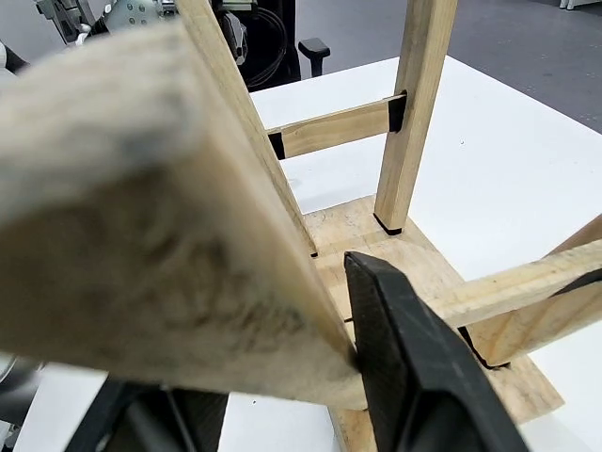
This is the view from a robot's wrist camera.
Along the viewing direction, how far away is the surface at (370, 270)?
about 75 mm
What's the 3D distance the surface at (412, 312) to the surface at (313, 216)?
about 301 mm
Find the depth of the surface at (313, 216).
about 358 mm
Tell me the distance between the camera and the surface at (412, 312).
about 61 mm
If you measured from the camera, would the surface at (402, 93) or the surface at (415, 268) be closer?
the surface at (402, 93)
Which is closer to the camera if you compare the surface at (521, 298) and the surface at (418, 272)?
the surface at (521, 298)
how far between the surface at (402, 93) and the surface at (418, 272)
about 157 mm
